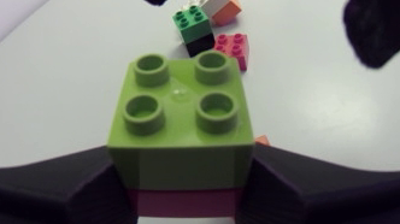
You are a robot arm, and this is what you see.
The spot at pixel 204,105 lies at roughly 6.1 cm from the camera.
The distance between the camera and the table seen at 30,53 comes out to 40.0 cm.
The lime brick seen at 180,115 lies at roughly 6.2 cm from the camera.
Between the spot at pixel 234,21 and the spot at pixel 286,190, the one that comes first in depth is the spot at pixel 286,190.
